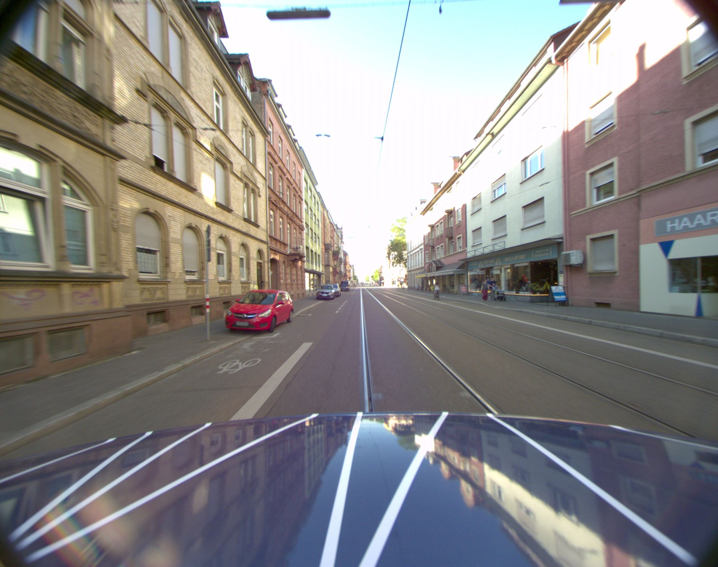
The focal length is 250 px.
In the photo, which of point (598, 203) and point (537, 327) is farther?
point (598, 203)

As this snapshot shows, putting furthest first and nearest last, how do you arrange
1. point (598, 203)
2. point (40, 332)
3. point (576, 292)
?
point (576, 292) > point (598, 203) > point (40, 332)

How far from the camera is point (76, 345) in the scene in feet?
16.2

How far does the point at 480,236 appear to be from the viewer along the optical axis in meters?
24.1

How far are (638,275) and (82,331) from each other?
17.7m

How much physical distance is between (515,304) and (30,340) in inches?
819

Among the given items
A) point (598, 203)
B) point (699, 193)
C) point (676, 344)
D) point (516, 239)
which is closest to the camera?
point (676, 344)

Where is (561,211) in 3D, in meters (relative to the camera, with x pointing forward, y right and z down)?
(13.98, 11.17, -4.15)

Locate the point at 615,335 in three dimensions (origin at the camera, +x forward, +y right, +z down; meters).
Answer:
(8.16, 8.24, 1.57)

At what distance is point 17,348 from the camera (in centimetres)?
405

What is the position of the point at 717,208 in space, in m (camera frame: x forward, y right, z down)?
(7.84, 11.11, -2.43)

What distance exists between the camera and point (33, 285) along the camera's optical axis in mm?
4264

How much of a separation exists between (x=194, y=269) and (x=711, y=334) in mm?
17110

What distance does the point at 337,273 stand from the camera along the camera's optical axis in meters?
61.6

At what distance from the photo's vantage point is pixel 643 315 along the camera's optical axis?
10020mm

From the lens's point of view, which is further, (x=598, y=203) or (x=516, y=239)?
(x=516, y=239)

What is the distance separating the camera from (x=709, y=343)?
632cm

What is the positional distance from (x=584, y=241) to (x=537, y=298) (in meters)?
5.01

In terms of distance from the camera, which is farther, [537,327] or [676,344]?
[537,327]

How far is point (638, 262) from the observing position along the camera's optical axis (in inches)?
405

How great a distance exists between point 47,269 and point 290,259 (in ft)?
60.6

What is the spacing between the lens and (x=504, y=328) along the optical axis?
8.92 m

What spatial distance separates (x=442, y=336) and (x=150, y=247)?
989 cm
